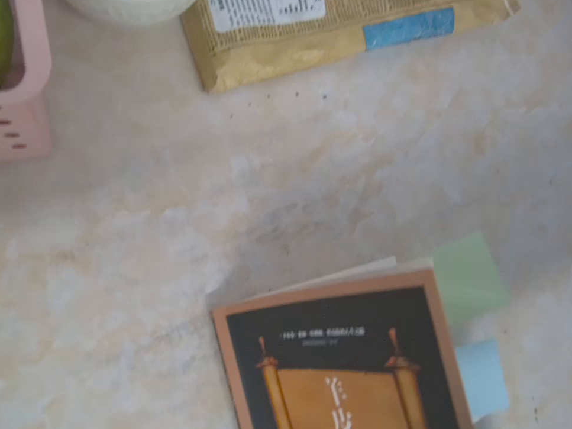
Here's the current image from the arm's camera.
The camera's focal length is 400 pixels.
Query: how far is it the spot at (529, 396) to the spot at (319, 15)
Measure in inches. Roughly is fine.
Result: roughly 13 inches
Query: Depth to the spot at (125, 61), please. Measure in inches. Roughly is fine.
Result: Roughly 10 inches from the viewpoint.
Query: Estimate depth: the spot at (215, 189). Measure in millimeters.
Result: I'd say 271 millimeters.
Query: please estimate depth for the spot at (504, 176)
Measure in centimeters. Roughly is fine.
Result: Looks like 38 centimeters.
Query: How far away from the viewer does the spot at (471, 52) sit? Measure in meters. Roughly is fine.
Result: Depth: 0.39 meters.
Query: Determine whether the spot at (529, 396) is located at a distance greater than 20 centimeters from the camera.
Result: Yep.
